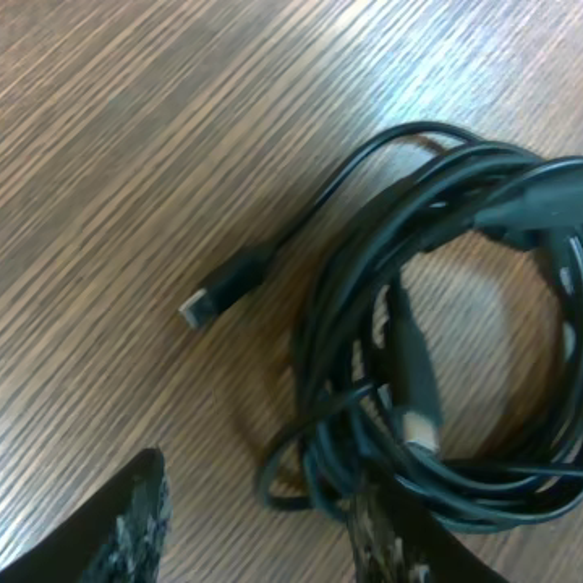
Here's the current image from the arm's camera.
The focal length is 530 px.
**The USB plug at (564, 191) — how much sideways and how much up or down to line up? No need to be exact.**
right by 7 centimetres and up by 4 centimetres

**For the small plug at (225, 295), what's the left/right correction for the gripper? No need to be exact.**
left by 1 centimetre

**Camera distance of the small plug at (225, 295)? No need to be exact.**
13 centimetres

